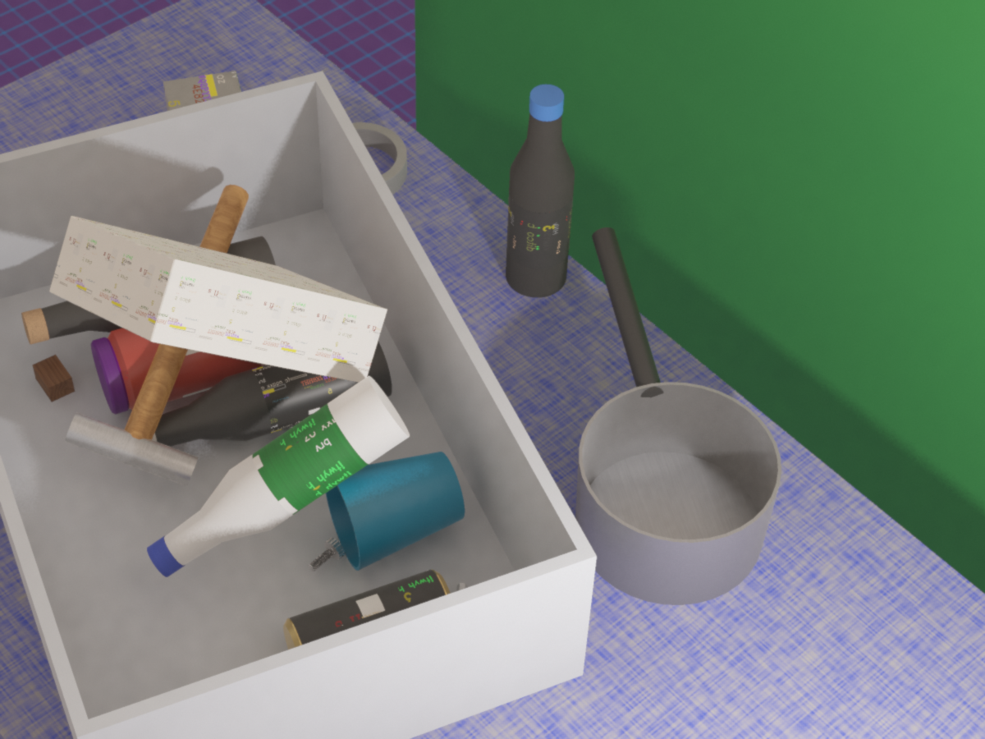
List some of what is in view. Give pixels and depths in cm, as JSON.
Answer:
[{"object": "cup", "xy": [394, 506], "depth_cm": 155.1}]

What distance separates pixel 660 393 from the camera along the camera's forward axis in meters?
1.63

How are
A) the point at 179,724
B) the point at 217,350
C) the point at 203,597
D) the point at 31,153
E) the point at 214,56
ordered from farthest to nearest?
the point at 214,56
the point at 31,153
the point at 203,597
the point at 217,350
the point at 179,724

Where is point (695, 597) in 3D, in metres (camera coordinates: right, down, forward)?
(0.171, 0.192, 1.580)

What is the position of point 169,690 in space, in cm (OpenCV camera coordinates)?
(-26.2, 26.0, 151.7)

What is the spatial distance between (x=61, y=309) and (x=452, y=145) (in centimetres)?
91.4

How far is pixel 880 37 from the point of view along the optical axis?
1.77 m

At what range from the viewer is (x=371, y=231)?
1.72 meters

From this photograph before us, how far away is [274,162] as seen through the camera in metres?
1.81

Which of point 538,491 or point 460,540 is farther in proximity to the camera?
point 460,540

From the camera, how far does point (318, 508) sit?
5.378 feet

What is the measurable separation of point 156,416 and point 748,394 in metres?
0.88

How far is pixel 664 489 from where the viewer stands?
166.1 cm

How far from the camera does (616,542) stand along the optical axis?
5.078ft

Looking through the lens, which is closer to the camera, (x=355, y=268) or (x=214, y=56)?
(x=355, y=268)

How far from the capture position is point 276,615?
1566 millimetres

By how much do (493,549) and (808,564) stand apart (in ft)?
0.89

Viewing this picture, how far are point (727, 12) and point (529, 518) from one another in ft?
2.22
